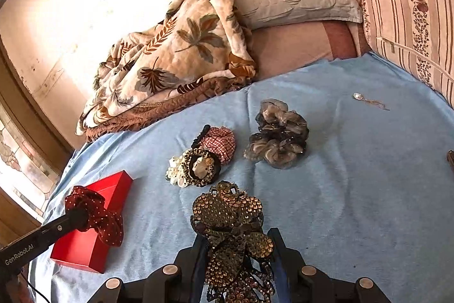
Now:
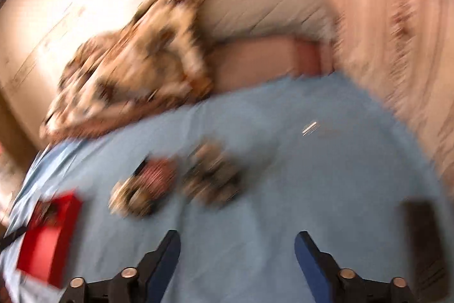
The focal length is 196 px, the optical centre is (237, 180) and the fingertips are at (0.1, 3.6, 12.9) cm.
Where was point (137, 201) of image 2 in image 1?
[201, 167]
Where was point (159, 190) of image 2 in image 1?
[222, 157]
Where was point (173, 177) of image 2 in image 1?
[235, 145]
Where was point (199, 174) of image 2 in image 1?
[266, 135]
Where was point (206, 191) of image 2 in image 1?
[275, 149]
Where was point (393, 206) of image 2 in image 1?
[442, 158]
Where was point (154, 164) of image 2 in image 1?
[215, 133]
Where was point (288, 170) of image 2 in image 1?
[346, 132]
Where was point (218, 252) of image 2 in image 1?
[295, 202]
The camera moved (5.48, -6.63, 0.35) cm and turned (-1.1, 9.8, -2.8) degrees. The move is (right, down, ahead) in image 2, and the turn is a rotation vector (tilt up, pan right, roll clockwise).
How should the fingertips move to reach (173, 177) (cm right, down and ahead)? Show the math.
Match in image 1: (235, 145)
Lens distortion: small
Corrected for the turn = (235, 145) rotated by (1.1, -9.8, 2.8) degrees = (203, 140)
Parallax in y = 140 - 177 = -37 px
Pixels from centre = 140 - 180 = -40 px
Depth = (focal length * move down - pixels from centre * move ahead) / parallax = (196 * (-6.63) - (-40) * 0.35) / (-37) = (-1299.48 - (-14)) / (-37) = -1285.48 / (-37) = 34.7 cm
Right of the camera: about -11.6 cm
Down from the camera: about -0.7 cm
From the fingertips = (right, down, depth) - fingertips = (-11.6, -0.7, 34.7) - (0.1, 3.6, 12.9) = (-11.7, -4.3, 21.8) cm
Between the fingers? no
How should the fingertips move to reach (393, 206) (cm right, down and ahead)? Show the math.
Match in image 1: (442, 158)
Lens distortion: too large to triangulate
Estimated depth: about 22.2 cm
Right of the camera: about 23.3 cm
Down from the camera: about 3.8 cm
From the fingertips = (right, down, depth) - fingertips = (23.3, 3.8, 22.2) - (0.1, 3.6, 12.9) = (23.2, 0.2, 9.3) cm
Between the fingers? no
